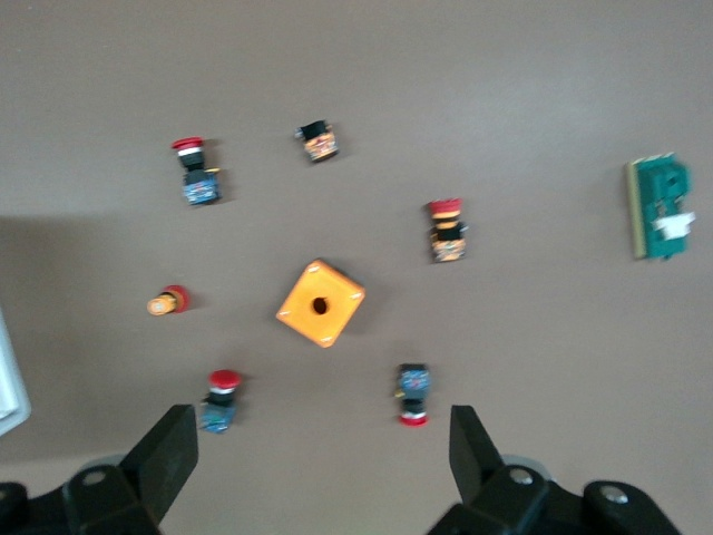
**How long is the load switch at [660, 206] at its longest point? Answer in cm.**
12.3 cm.

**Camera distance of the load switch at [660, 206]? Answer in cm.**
50.4 cm.

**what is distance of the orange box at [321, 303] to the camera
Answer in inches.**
20.3 in.

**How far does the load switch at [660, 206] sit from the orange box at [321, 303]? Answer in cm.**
41.6 cm.

